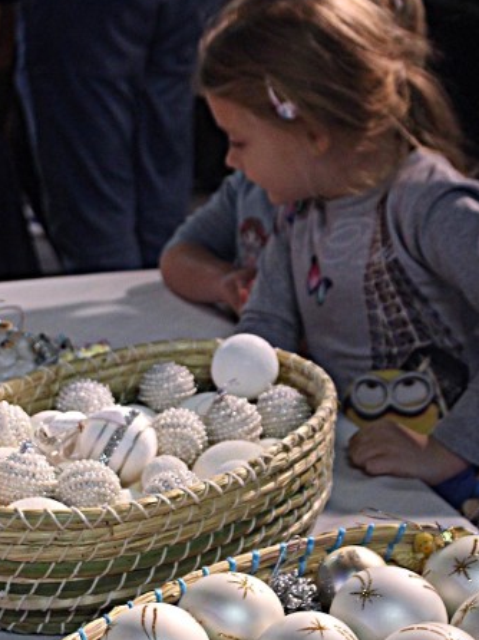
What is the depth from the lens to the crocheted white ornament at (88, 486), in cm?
88.3
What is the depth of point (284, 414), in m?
1.028
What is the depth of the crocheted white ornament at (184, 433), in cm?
98.5
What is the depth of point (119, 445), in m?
0.955
